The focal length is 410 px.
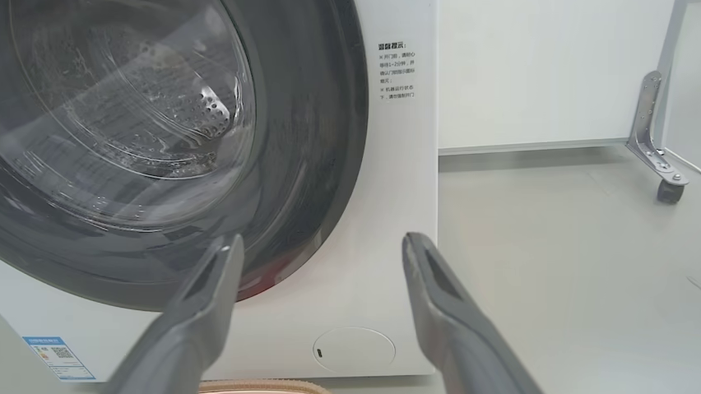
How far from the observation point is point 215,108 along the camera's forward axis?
1.326 feet

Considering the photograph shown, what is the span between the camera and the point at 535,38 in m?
0.857

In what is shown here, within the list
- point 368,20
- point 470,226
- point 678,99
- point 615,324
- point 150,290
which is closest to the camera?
point 368,20

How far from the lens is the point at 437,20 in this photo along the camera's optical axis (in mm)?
338

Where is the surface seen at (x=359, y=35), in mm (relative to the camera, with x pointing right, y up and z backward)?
(7, 122, -322)

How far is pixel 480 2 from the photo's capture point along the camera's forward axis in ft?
2.710

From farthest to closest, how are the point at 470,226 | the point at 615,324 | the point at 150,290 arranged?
the point at 470,226 > the point at 615,324 > the point at 150,290

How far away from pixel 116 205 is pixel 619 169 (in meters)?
1.072

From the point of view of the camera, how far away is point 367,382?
574 millimetres

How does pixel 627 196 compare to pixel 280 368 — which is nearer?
pixel 280 368

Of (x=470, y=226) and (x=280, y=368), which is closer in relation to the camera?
(x=280, y=368)

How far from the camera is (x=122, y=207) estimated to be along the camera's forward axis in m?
0.435

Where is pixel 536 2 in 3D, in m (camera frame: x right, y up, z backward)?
(0.360, 0.375, -0.825)

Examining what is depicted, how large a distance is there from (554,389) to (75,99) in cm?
67.6

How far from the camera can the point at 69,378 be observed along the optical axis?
588mm

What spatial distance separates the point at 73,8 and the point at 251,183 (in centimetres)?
21.9

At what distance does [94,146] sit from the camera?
1.443ft

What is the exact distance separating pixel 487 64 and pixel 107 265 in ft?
2.604

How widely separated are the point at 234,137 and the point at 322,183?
0.102 meters

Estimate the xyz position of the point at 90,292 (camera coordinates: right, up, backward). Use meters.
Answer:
(-0.296, -0.108, -0.444)

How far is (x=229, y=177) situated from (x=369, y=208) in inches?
5.66

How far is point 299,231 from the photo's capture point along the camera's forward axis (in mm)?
399

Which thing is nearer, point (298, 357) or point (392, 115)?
point (392, 115)
